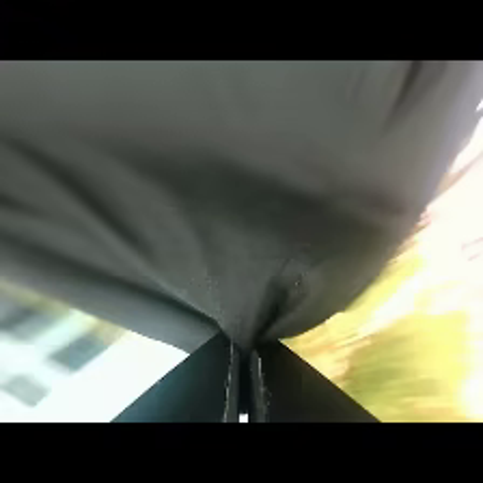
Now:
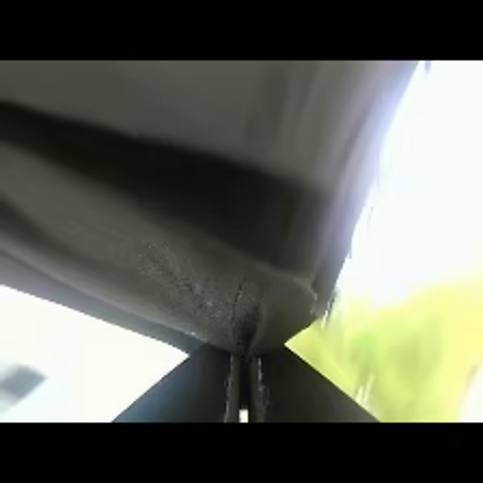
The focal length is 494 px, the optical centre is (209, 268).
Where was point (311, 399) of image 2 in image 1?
on the gripper
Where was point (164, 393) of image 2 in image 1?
on the gripper
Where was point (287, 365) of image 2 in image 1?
on the gripper
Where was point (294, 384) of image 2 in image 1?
on the gripper
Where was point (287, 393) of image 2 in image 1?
on the gripper
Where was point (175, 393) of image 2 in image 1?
on the gripper
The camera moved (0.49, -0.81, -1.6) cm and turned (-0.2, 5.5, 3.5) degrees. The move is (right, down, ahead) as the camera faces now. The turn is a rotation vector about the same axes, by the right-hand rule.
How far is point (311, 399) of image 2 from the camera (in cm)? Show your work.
In image 1: it moves with the camera, so can't triangulate
Estimated depth ≈ 10.7 cm
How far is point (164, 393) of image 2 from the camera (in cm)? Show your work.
In image 1: it moves with the camera, so can't triangulate
Estimated depth ≈ 11.0 cm
